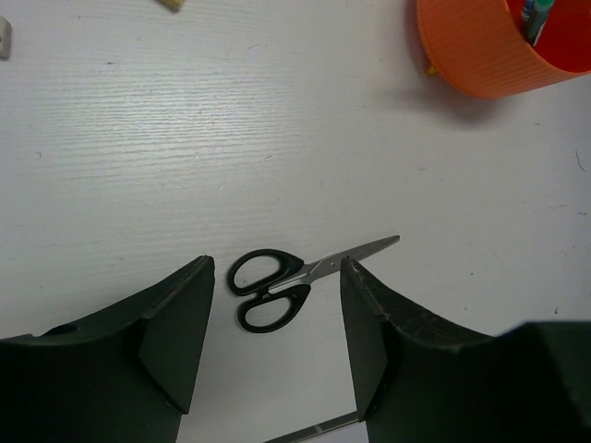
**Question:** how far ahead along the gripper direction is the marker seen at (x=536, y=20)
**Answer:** 17.1 centimetres

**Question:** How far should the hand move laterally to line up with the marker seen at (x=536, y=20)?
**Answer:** Right: 16.6 centimetres

